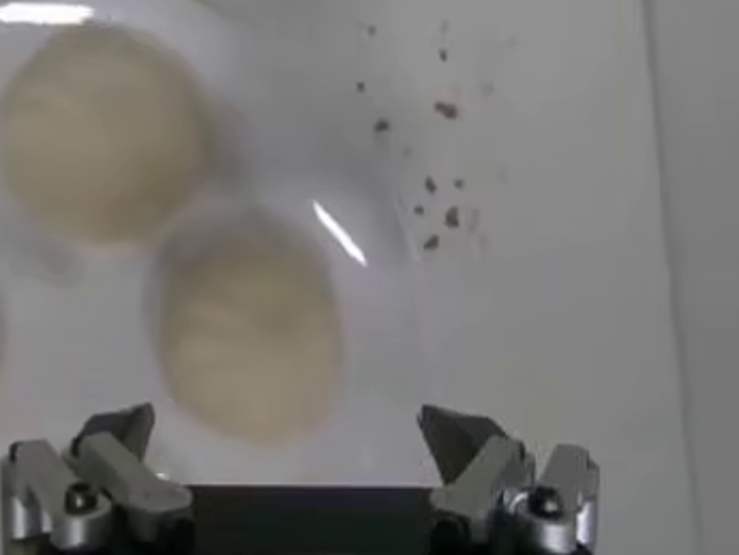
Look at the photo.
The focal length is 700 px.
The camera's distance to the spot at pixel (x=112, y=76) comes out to 27.4 cm.
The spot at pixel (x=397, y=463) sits 34.1 cm from the camera.
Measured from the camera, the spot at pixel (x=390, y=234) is 33.6 cm away.
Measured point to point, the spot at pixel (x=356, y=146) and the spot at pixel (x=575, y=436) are 19.5 cm apart.
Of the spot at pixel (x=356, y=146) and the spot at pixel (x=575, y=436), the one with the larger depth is the spot at pixel (x=575, y=436).
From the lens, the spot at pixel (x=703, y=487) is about 43.0 cm away.
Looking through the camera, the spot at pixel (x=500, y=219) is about 38.1 cm away.
